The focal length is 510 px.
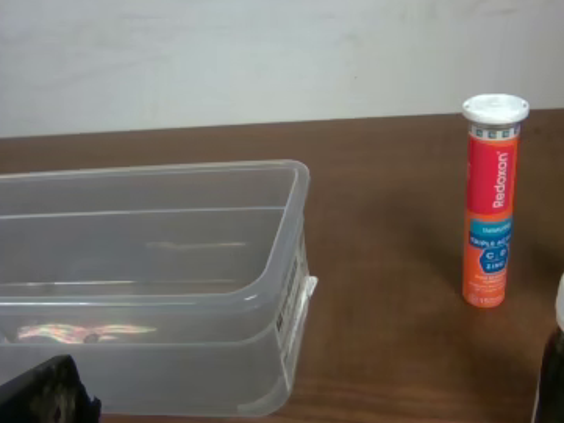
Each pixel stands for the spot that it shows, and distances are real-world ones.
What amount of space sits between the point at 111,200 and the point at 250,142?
26.4 centimetres

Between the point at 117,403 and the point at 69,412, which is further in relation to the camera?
the point at 117,403

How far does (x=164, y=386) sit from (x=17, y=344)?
78 mm

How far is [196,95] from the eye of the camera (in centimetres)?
65.4

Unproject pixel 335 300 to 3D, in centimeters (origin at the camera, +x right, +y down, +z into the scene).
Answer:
(3.8, 6.3, 35.9)

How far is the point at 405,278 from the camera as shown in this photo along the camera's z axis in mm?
365

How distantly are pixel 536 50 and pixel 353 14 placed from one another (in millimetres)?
206

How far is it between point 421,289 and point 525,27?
0.346 meters

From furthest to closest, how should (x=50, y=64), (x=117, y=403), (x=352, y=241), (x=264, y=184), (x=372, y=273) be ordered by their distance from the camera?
(x=50, y=64) > (x=352, y=241) > (x=372, y=273) > (x=264, y=184) > (x=117, y=403)

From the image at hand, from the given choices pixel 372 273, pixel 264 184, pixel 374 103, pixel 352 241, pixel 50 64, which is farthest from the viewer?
pixel 50 64

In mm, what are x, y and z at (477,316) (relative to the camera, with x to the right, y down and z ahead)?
(128, 69, 323)

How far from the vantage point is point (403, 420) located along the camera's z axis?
273 millimetres

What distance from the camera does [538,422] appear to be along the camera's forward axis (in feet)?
0.695

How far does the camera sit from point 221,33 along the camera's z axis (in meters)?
0.602

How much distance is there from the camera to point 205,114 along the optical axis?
2.187 ft

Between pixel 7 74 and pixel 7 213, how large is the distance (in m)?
0.399

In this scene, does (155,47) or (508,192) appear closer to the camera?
(508,192)

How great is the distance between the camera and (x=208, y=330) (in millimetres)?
250

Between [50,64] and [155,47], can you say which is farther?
[50,64]

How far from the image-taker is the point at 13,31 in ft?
2.168

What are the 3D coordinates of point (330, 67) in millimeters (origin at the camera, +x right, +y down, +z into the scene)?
(58, -170, 595)

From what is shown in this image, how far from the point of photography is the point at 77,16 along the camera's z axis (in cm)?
63.0

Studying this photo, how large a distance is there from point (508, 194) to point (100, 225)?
0.916 ft
